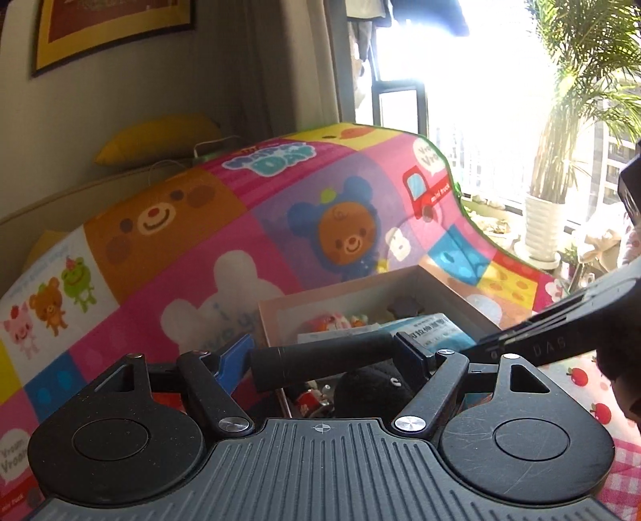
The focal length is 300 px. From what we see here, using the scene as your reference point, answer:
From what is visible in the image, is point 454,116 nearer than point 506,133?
No

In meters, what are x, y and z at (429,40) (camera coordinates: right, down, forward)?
(0.870, -1.790, 1.788)

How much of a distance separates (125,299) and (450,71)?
2.55m

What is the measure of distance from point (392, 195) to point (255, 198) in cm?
19.1

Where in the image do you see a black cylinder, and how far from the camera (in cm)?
[320, 360], 12.9 cm

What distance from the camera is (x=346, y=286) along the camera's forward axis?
1.070 ft

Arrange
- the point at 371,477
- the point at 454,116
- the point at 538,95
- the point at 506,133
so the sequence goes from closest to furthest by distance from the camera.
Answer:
1. the point at 371,477
2. the point at 538,95
3. the point at 506,133
4. the point at 454,116

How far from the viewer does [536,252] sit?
1373 millimetres

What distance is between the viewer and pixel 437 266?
0.44m

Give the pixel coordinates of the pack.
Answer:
(433, 332)

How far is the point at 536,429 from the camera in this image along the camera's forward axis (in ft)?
0.16

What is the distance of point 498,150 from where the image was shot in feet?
5.76

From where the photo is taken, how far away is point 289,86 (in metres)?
0.54

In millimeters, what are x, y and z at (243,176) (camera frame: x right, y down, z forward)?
(-101, -115, 373)

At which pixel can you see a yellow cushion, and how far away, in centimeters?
[156, 136], 71.7 centimeters

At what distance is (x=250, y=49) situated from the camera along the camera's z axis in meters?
0.64

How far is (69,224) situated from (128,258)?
26.38 inches

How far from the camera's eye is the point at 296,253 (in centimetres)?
35.7

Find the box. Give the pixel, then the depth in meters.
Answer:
(341, 296), 0.325 meters

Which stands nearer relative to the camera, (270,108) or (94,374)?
(94,374)

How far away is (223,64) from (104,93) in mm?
467
